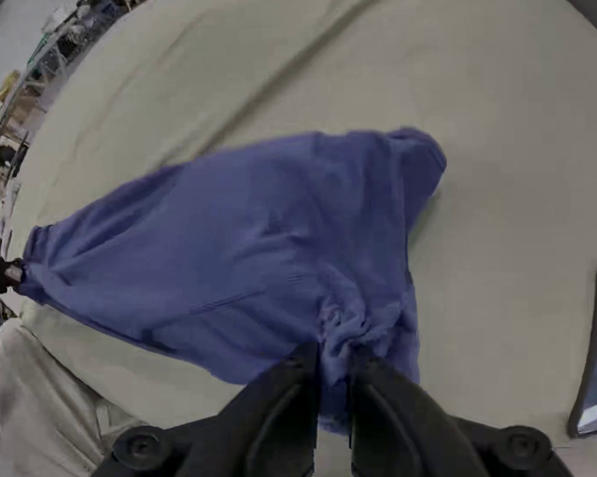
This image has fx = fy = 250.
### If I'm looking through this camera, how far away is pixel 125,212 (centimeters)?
About 16.6 centimeters.

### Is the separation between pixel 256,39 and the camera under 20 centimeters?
No.

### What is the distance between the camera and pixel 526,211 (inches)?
About 5.3 inches.

